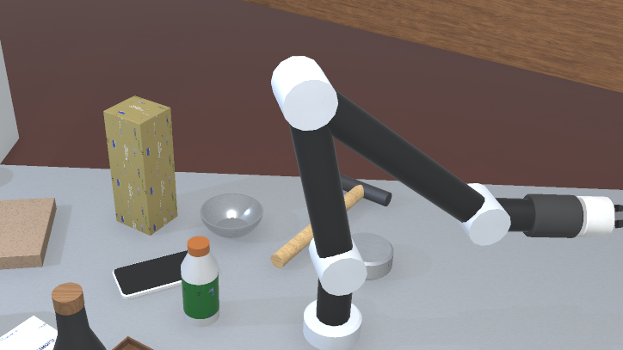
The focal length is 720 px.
Give me the range from the camera to the bottle at (200, 284). I need it in cm. A rough figure will do.
97 cm.

Give me the range from the camera to the hammer at (351, 199). I need it in cm. A rough figure will do.
127 cm.

Give me the range from the camera to the surface at (368, 153). I need it in cm. A rough figure will do.
86 cm.

Give me the range from the camera to the box at (1, 235). I need it in cm. A rough figure will do.
113 cm.

Give me the range from the camera to the surface at (171, 167). I need it in cm. A rough figure will do.
118 cm.

Give me the range from the camera to the surface at (606, 285). I need it in cm. A rough figure will do.
113 cm.

Could you figure out which of the surface at (459, 246) and the surface at (318, 257) is farther away?
The surface at (459, 246).

